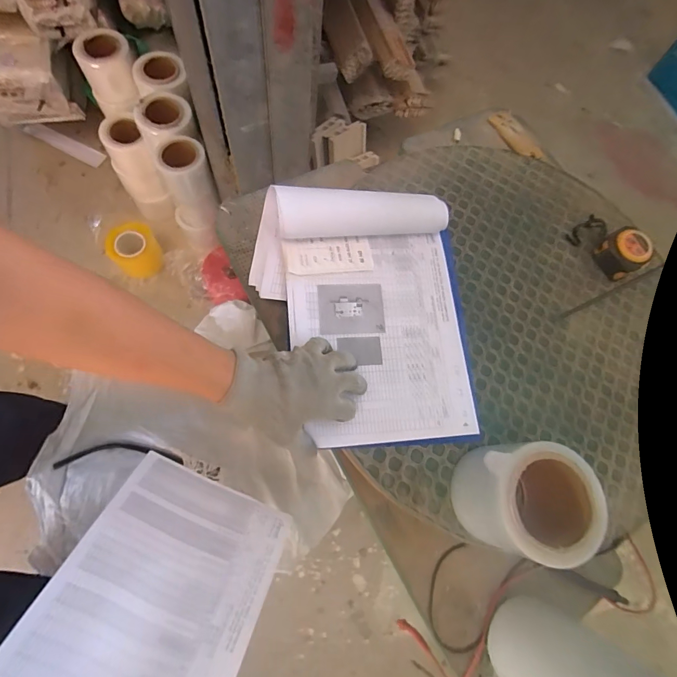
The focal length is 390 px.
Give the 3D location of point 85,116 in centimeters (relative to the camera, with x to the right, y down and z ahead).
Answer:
(-78.6, -68.9, 120.7)

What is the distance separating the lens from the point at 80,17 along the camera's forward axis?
921mm

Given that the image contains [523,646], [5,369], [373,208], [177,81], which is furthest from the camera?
[5,369]

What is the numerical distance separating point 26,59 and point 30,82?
0.176 feet

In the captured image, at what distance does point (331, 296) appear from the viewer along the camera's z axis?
1.594 feet

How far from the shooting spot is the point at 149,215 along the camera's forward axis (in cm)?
120.5

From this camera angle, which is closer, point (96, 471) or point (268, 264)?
point (268, 264)

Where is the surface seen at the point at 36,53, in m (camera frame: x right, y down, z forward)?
(-0.798, -0.754, 1.028)

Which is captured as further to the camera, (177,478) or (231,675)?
(177,478)

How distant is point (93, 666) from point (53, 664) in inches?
1.31

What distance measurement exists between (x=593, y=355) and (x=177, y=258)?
38.81 inches

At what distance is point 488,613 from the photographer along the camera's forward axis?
1.435 feet

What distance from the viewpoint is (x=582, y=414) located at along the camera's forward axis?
492mm

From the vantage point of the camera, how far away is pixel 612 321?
54.0 cm

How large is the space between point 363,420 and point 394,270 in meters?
0.198

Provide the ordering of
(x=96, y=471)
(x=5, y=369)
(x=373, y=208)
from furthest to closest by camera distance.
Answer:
(x=5, y=369)
(x=96, y=471)
(x=373, y=208)

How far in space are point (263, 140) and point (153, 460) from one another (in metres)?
0.603

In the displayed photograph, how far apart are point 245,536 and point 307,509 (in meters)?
0.266

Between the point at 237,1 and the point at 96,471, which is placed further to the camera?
the point at 96,471

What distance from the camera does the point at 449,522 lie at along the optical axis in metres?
0.434

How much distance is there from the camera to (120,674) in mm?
365

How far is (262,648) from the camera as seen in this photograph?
920mm

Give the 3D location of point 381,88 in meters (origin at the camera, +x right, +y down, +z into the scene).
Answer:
(0.126, -0.725, 1.128)
